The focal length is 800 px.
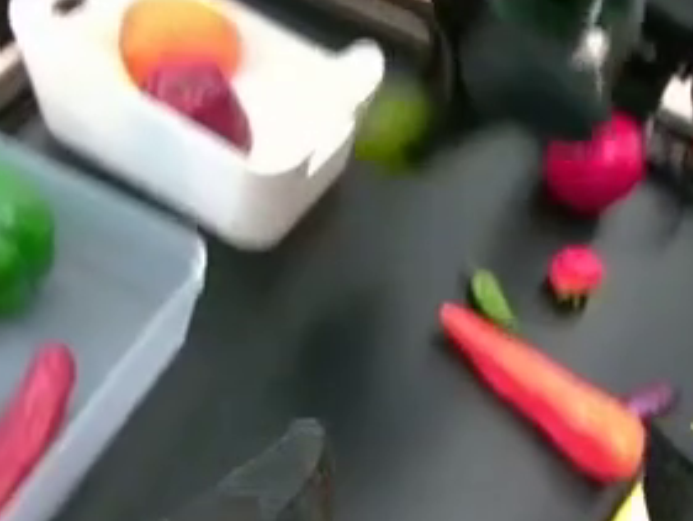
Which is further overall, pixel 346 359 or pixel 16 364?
pixel 346 359

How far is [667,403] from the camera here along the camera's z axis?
1.553ft

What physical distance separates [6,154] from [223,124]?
116 mm

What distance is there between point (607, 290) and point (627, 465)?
153 mm

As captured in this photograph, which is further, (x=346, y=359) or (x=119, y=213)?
(x=346, y=359)

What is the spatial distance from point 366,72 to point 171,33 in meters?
0.125

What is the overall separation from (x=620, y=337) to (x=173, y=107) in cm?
31.7

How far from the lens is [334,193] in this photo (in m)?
0.558

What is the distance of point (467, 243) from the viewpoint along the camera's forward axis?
1.809 feet

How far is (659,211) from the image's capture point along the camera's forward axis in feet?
1.987

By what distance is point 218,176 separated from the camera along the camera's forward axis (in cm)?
46.9

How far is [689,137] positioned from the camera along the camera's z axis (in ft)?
2.109

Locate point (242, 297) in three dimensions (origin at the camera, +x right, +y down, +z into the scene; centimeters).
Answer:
(-6.1, 2.3, 49.2)

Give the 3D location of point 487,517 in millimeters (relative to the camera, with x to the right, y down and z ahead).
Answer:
(78, 142, 428)

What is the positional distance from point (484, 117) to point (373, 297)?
165 mm

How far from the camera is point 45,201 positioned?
44.7cm

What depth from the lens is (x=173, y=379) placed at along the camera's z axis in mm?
451

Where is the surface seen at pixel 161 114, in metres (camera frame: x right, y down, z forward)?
(-0.100, -0.079, 0.457)

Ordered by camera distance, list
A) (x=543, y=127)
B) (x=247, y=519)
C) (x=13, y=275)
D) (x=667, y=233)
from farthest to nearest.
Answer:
(x=667, y=233)
(x=13, y=275)
(x=543, y=127)
(x=247, y=519)

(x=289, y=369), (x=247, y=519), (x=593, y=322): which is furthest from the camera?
(x=593, y=322)

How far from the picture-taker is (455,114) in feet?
1.254

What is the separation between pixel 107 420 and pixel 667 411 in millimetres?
326

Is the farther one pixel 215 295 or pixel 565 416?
pixel 215 295
